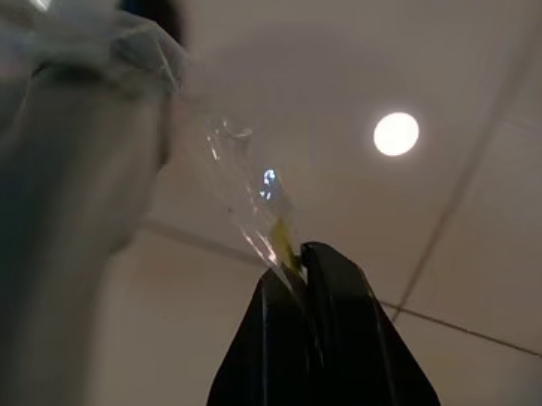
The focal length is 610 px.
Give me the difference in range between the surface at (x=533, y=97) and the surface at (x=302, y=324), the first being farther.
The surface at (x=533, y=97) sits deeper in the scene than the surface at (x=302, y=324), by 54.1 cm.

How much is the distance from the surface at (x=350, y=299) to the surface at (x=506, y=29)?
The segment joining the surface at (x=350, y=299) and the surface at (x=506, y=29) has a length of 59.6 cm.

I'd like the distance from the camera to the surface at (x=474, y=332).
The surface at (x=474, y=332) sits 69.9 cm from the camera.

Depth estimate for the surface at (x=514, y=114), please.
The depth of the surface at (x=514, y=114) is 63.2 cm.

